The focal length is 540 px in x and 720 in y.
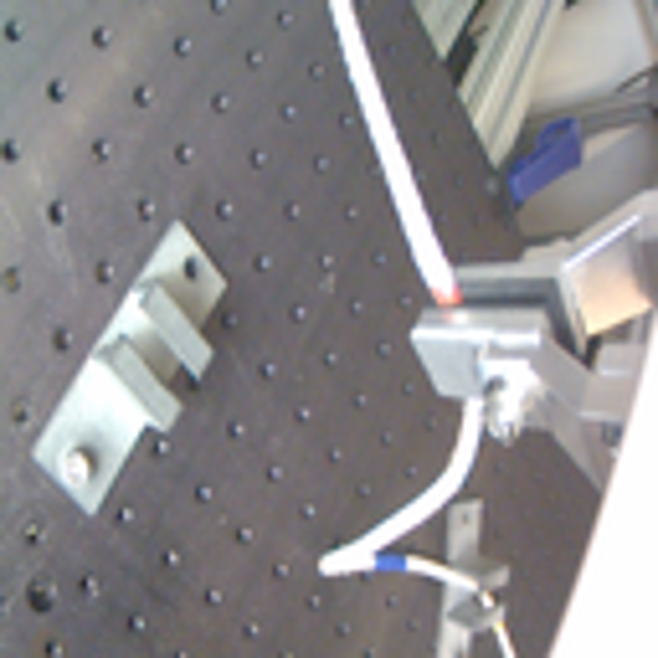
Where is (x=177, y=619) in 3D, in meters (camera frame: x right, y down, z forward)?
(-0.061, 0.091, 0.208)

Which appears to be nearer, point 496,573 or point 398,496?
point 398,496

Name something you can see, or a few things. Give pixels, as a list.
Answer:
- cable (388, 131)

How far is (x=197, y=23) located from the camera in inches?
8.46

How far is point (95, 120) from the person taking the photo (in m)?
0.189

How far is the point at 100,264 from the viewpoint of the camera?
7.51 inches

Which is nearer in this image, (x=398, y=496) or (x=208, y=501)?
(x=208, y=501)

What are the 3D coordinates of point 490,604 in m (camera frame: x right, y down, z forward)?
(0.109, 0.135, 0.325)

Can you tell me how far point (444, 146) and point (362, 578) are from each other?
0.193 meters

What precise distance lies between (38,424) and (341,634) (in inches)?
6.72

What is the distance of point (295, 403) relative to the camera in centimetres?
24.5

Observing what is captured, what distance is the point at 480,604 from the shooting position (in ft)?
1.045

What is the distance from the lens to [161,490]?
0.674 ft

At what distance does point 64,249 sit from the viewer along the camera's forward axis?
0.182 meters

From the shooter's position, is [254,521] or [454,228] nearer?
[254,521]

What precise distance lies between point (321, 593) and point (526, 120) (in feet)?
1.164

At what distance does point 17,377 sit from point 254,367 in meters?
0.099

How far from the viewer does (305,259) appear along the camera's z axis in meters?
0.250
